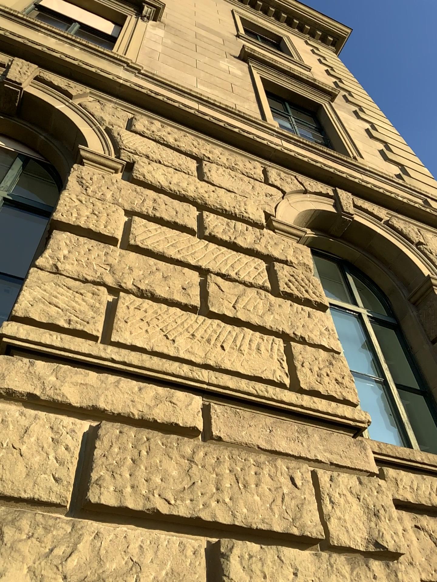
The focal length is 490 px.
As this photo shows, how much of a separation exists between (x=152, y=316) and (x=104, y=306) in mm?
325

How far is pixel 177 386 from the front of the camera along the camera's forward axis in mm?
2936

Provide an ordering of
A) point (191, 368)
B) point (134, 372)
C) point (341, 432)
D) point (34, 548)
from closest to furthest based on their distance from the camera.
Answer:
point (34, 548) < point (134, 372) < point (191, 368) < point (341, 432)

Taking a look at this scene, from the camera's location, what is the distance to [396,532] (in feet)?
9.01

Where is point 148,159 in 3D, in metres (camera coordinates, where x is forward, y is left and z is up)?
(4.90, 0.70, 1.28)

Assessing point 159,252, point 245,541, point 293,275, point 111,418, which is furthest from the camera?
point 293,275

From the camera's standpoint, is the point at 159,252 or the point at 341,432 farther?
the point at 159,252

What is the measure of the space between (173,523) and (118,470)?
0.36 m

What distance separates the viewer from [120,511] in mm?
2240

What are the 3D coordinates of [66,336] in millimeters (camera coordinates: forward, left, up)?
(2824, 882, -297)

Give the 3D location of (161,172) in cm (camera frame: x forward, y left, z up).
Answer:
(481, 55, 112)

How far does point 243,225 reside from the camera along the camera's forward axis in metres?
4.77

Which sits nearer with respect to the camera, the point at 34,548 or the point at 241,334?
the point at 34,548

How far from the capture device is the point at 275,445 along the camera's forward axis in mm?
2916

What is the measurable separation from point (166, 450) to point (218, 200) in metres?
2.98

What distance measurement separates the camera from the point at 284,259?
4582 millimetres

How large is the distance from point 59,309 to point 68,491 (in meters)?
1.14

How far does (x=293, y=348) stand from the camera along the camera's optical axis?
3.62 meters

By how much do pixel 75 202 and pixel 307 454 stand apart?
2.51 metres

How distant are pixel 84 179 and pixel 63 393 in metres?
2.18

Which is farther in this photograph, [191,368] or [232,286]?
[232,286]

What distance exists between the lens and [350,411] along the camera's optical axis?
3352mm

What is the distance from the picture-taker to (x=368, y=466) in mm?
3092
